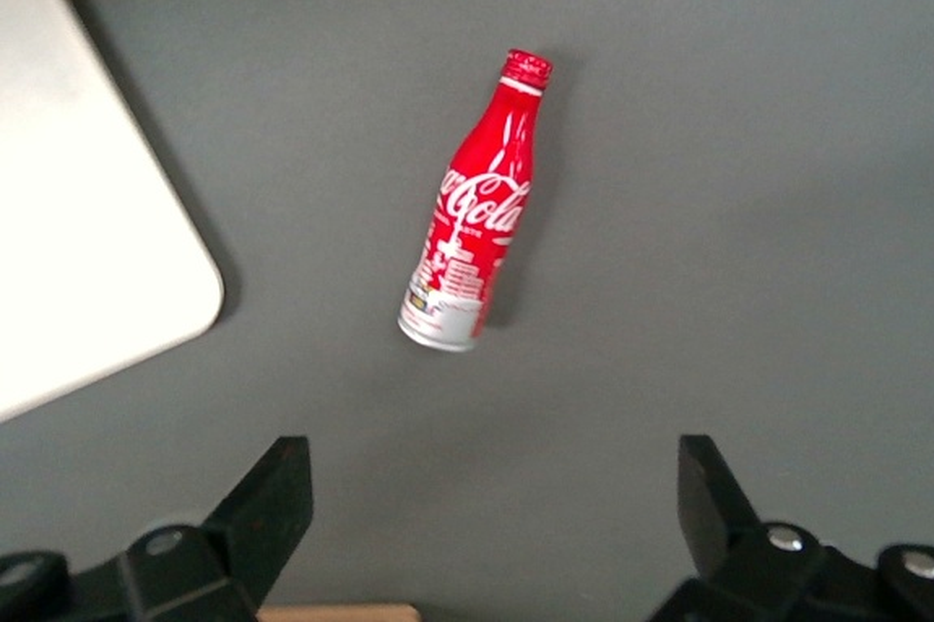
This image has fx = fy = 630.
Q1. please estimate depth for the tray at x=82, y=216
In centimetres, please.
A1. approximately 42.0 centimetres

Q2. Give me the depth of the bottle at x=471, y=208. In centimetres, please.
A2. approximately 36.4 centimetres

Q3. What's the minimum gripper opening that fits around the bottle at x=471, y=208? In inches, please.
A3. approximately 2.0 inches

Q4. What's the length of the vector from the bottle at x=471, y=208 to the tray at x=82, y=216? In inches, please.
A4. approximately 10.8 inches

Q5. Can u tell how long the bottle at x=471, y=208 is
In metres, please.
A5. approximately 0.186 metres

